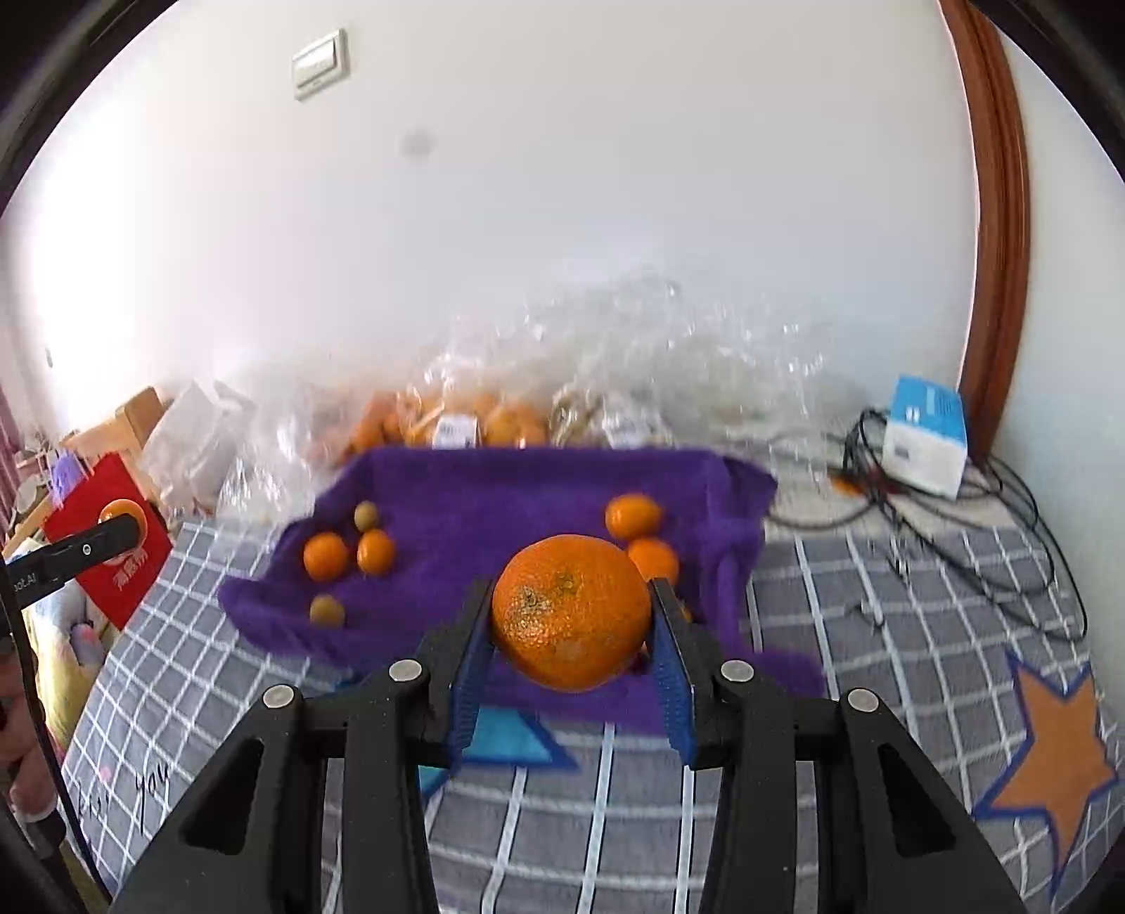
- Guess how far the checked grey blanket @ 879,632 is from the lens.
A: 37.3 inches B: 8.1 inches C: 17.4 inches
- B
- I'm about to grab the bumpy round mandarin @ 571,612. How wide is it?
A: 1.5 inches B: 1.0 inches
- A
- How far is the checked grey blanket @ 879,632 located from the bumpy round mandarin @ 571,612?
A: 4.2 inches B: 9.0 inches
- B
